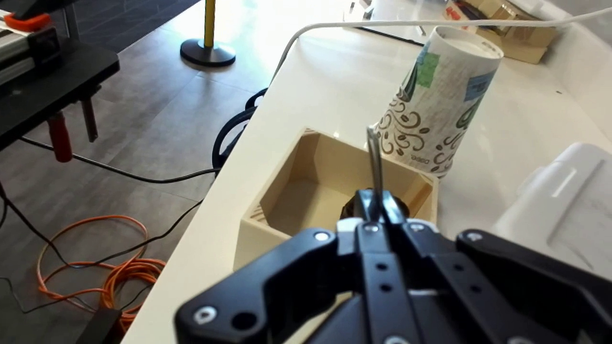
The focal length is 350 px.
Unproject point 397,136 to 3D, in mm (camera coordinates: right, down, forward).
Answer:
(80, -33, 316)

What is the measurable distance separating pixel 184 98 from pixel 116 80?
35.1 centimetres

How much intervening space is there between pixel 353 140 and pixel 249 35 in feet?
7.800

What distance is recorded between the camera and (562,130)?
1.902ft

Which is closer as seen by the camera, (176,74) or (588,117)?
(588,117)

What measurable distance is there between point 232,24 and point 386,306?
2.849 m

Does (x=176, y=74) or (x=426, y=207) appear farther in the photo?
(x=176, y=74)

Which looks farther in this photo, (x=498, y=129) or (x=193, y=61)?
(x=193, y=61)

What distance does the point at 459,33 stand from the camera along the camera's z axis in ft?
0.994

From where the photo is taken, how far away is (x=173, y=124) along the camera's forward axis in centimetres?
165.5

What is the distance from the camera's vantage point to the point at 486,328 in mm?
73

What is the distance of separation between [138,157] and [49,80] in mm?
1151

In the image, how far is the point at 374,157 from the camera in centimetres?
17.0

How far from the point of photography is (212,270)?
0.858 feet

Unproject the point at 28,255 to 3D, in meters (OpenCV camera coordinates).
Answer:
(-0.851, 0.250, 1.069)

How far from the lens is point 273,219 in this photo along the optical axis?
30.4 centimetres

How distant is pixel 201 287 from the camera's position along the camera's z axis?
9.82 inches

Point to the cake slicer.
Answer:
(375, 165)
